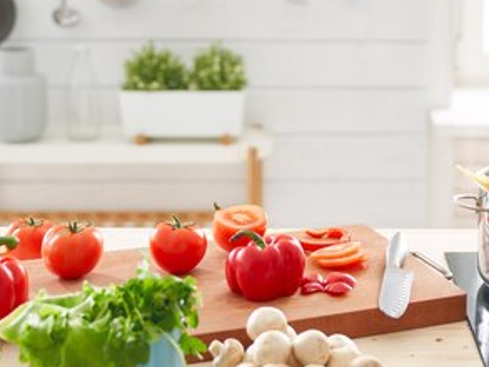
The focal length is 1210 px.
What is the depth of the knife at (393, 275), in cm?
170.1
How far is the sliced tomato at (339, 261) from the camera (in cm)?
178.3
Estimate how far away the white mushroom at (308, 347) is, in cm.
139.9
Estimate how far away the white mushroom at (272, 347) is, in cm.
139.3
